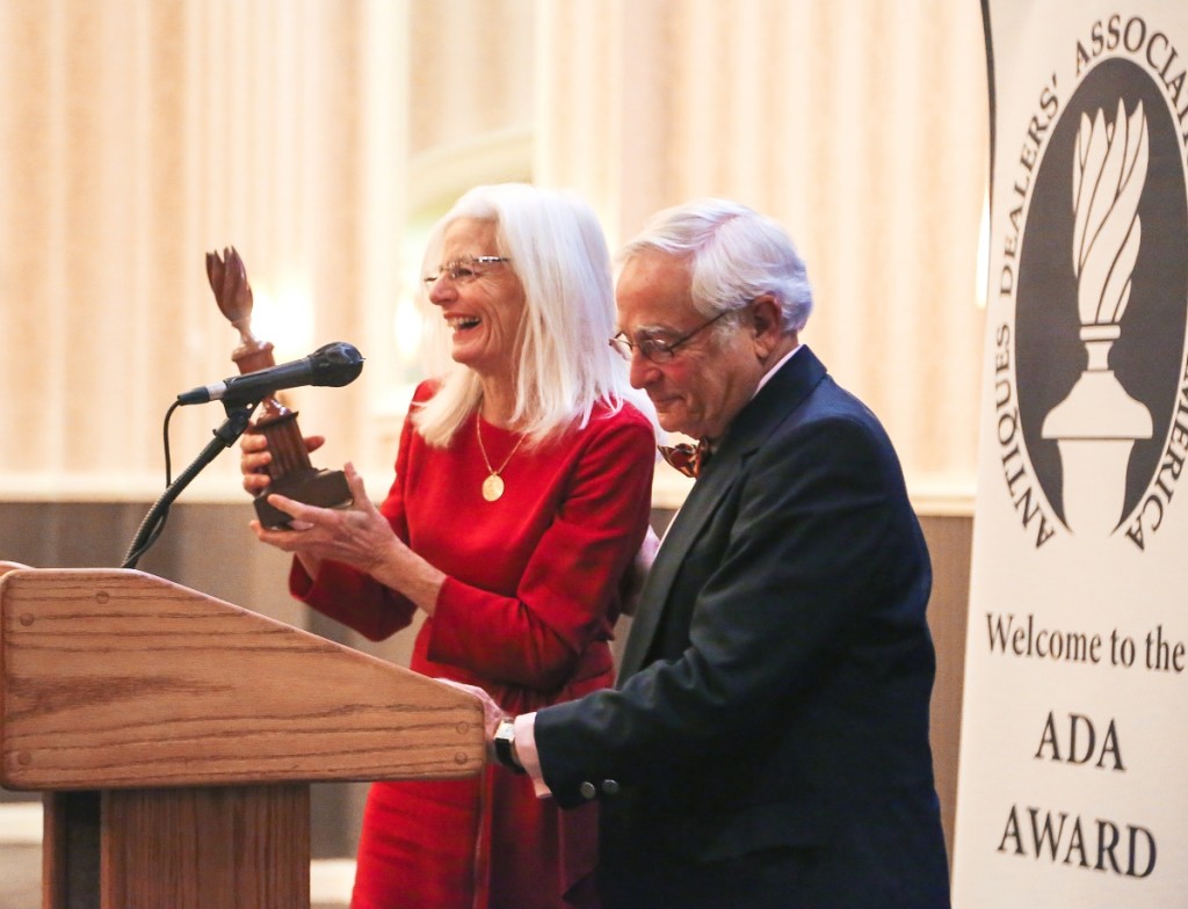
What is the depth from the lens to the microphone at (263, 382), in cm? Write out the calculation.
Opposite edges: (178, 405), (355, 346)
Real span parallel to the image plane ≈ 17.2 cm
Apparent span = sqrt((355 - 178)^2 + (405 - 346)^2) = 187 px
Focal length ≈ 7160 px
Depth = focal length * real span / apparent span = 7160 * 17.2 / 187 = 658.6 cm
